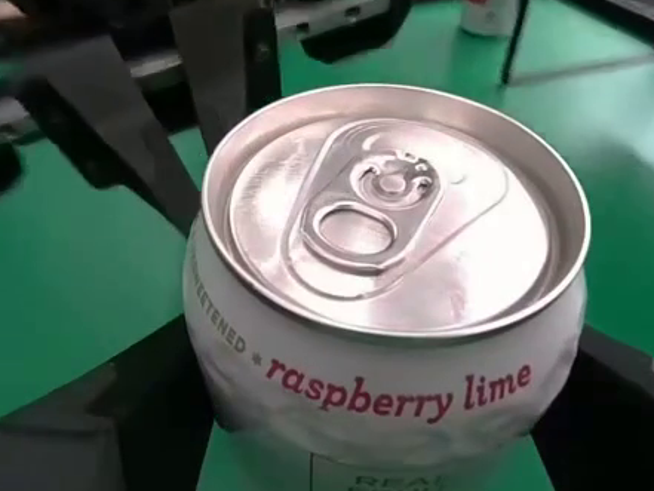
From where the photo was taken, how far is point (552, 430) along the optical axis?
0.285ft

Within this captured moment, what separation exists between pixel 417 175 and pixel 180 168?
0.078m

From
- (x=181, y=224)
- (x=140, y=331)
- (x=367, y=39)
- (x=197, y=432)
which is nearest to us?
(x=197, y=432)

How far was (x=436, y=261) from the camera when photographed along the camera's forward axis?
0.067m

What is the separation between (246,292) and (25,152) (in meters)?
0.362

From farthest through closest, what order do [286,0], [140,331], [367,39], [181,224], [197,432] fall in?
[140,331] > [367,39] > [286,0] > [181,224] > [197,432]

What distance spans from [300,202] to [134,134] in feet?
0.260

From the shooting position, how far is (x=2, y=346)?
230 mm

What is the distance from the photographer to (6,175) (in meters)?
0.171

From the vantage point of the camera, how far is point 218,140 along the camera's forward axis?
0.135 m

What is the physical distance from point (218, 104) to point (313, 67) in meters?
0.319

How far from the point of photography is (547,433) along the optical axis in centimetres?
8.8

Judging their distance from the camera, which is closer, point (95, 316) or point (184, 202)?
point (184, 202)

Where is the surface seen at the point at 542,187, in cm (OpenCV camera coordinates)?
(3.5, -0.9, 7.7)

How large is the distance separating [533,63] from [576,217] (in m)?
0.429

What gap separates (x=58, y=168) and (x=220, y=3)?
25.4 centimetres

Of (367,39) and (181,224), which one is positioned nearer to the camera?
(181,224)

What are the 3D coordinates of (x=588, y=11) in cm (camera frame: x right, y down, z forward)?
(29.2, -26.2, 52.9)

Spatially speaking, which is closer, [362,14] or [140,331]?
[362,14]

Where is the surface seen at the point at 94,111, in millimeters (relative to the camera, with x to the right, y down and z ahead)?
(-62, -36, 128)

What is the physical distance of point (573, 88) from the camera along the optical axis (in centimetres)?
40.5

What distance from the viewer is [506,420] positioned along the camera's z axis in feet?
0.211

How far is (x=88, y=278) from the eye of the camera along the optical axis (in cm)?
26.0
